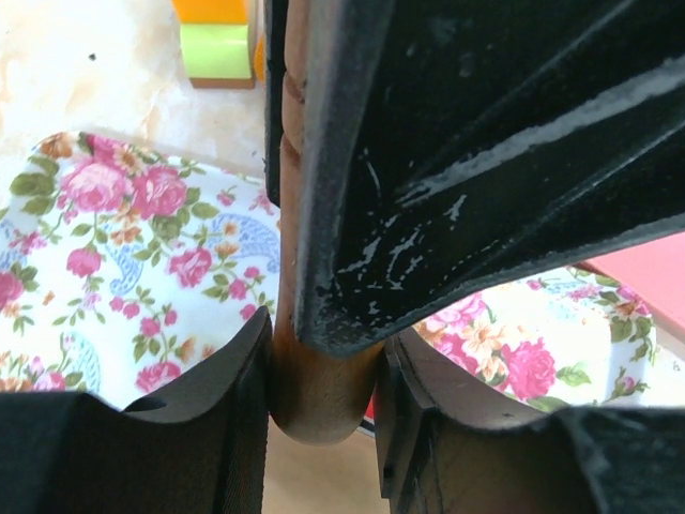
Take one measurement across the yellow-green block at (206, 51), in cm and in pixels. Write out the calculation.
Real size ≈ 3.2 cm
Opposite edges: (182, 51), (248, 51)
Apparent size = 248 - 182 = 66 px
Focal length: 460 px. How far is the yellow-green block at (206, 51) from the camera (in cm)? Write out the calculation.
Depth = focal length · real size / apparent size = 460 · 3.2 / 66 = 22.3 cm
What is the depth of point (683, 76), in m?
0.041
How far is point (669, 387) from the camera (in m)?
0.214
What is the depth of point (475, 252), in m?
0.065
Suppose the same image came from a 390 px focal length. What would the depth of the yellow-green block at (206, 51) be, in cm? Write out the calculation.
Depth = focal length · real size / apparent size = 390 · 3.2 / 66 = 18.9 cm
